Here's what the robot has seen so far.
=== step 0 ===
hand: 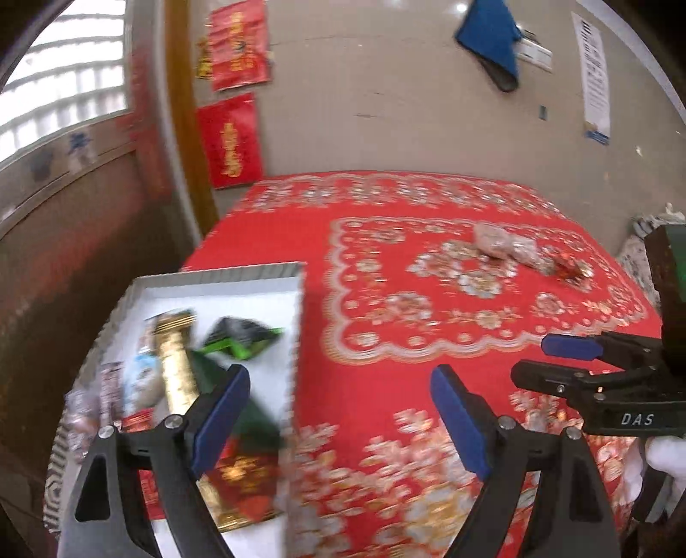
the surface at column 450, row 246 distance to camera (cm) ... 35
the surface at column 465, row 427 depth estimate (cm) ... 7
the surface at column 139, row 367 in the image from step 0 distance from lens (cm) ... 17
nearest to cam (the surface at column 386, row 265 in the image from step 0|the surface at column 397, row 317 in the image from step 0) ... surface at column 397, row 317 in the image from step 0
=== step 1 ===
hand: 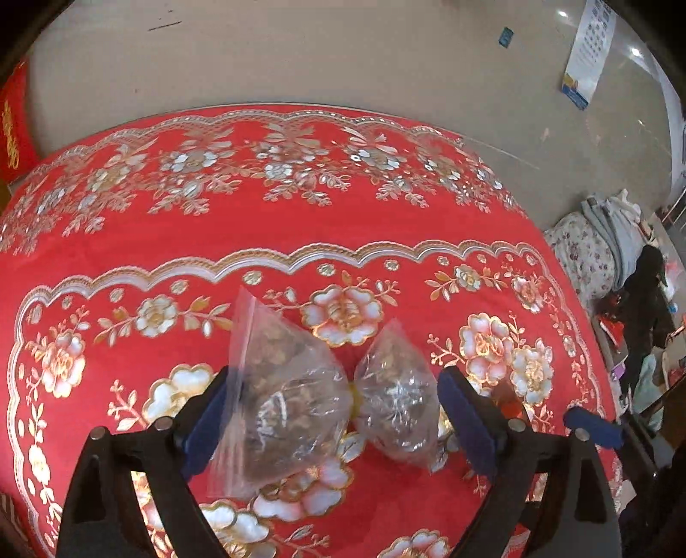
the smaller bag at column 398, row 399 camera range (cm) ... 12
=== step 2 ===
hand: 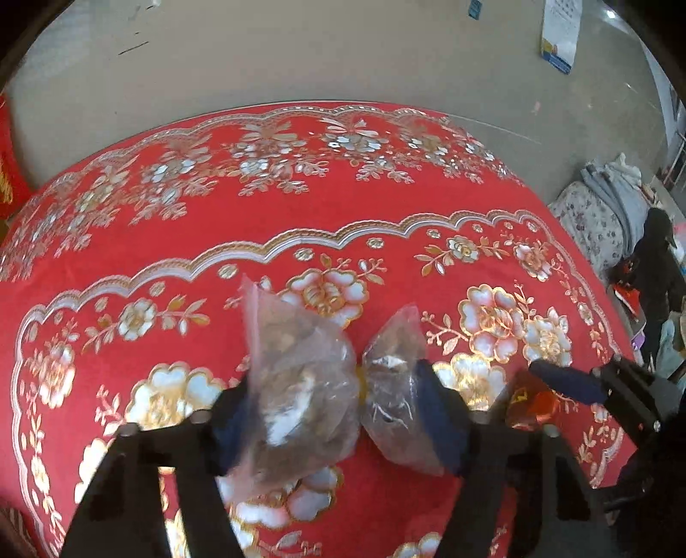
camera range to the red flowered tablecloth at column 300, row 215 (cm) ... 18
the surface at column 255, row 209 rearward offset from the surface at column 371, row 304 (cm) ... 3
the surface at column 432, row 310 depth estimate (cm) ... 15
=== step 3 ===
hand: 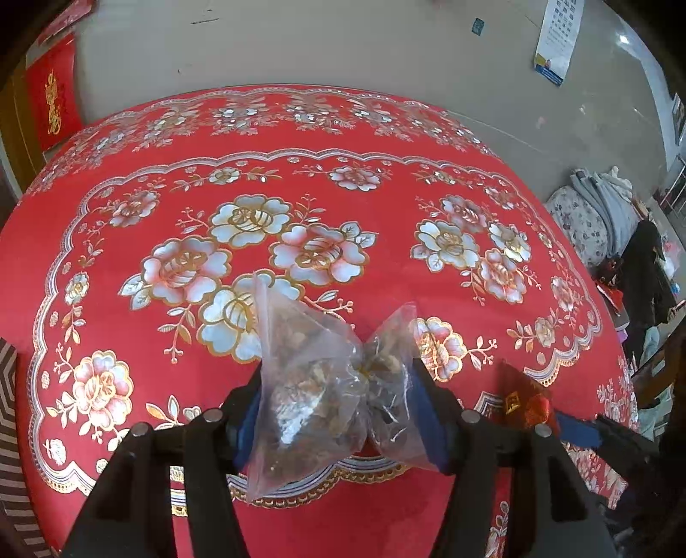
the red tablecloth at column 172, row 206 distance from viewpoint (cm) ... 17
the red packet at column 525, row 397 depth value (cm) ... 12
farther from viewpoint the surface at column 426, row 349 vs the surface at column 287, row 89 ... surface at column 287, row 89
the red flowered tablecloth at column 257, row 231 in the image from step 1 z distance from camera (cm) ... 18
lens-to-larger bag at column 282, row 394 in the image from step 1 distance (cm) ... 10
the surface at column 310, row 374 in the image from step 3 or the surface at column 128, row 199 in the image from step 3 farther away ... surface at column 128, row 199 in the image from step 3
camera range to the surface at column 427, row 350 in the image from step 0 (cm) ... 22
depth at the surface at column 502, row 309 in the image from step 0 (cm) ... 25
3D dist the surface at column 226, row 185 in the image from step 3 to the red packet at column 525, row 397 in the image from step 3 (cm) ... 26
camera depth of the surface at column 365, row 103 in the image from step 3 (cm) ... 37
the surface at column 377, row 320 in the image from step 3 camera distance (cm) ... 15
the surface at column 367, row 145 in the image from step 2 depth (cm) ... 26
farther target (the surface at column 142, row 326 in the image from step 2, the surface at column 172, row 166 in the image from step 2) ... surface at column 172, row 166 in the image from step 2
